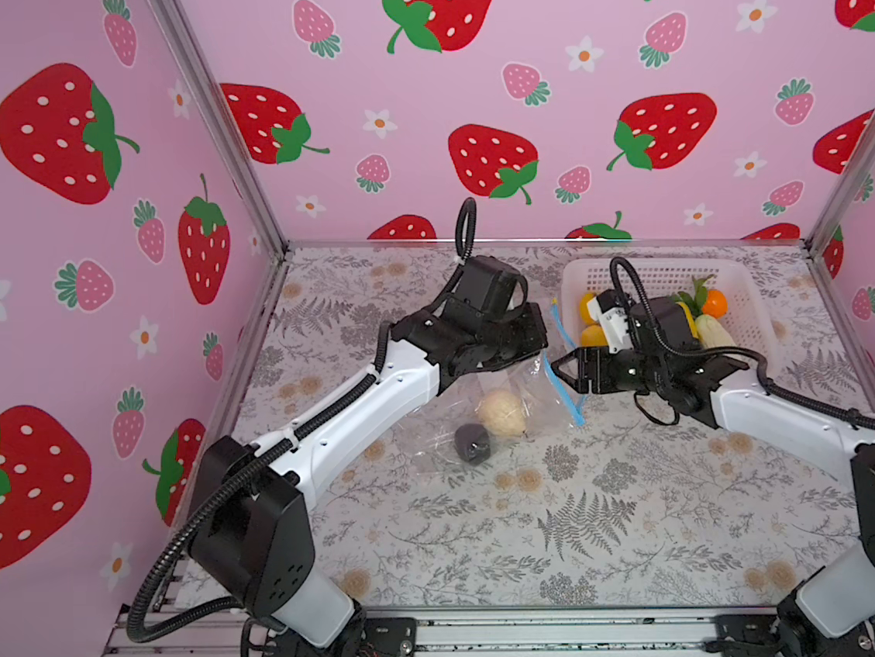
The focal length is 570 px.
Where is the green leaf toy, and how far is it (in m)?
(702, 293), 1.067 m
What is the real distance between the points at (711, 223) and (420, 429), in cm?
76.0
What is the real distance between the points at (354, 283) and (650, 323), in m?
0.699
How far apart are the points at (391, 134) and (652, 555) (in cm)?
85.3
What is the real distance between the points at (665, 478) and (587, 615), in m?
0.238
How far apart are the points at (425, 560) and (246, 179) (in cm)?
78.5
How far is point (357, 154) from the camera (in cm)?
110.9
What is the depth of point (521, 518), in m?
0.873
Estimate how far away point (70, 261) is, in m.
0.701
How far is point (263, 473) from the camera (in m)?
0.465
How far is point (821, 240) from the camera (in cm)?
124.3
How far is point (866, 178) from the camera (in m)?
1.112
